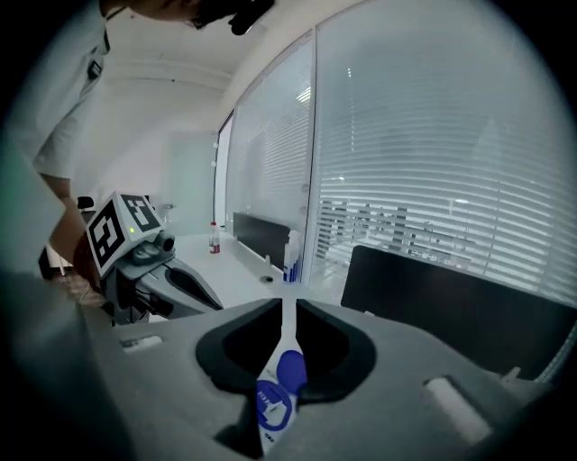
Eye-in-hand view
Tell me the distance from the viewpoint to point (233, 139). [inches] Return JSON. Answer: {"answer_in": 47}
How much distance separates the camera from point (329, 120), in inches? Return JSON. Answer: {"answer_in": 17}
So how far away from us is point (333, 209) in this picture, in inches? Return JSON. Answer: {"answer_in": 18}
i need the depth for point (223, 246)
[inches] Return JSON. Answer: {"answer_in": 39}
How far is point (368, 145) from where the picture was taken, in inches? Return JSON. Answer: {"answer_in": 13}
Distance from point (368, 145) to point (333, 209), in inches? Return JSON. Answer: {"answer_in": 9}
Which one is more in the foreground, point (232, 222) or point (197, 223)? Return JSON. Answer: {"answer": "point (232, 222)"}
